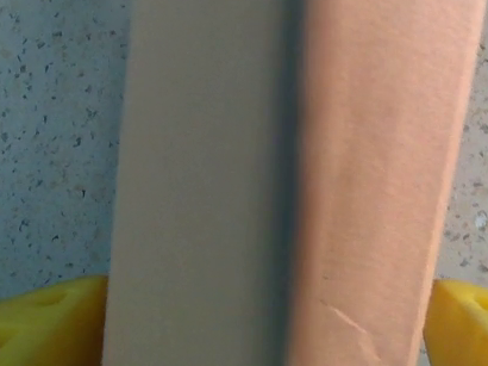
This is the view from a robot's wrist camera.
The lateral shift required before the jaws line up with the box seen at (299, 148) is 4 mm right.
For the jaws to point directly at the box seen at (299, 148), the camera frame direction is up.
The camera is separated from the box seen at (299, 148) by 61 mm.
